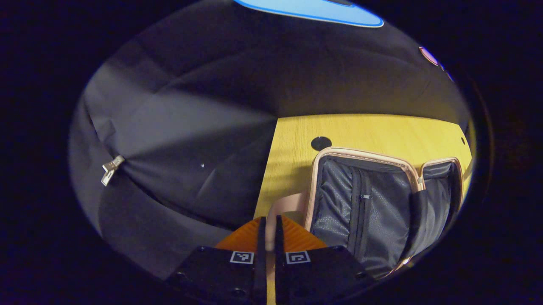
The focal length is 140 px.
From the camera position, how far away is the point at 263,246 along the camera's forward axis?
2.87 inches

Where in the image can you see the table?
(360, 129)

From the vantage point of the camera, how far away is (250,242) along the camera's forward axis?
0.077 meters

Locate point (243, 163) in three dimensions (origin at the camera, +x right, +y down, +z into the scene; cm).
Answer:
(-8.4, 2.9, 40.5)

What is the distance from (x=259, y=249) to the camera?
0.226 feet

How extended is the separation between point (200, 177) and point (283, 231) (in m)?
0.337

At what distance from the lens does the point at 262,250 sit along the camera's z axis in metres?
0.067

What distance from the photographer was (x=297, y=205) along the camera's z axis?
0.539 feet

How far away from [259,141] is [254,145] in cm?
2.2

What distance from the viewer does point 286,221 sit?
0.113 m

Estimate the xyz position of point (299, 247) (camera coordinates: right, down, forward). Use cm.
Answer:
(2.0, 7.2, 7.1)

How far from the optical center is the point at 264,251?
6.7 cm

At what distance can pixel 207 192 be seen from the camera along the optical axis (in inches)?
14.32
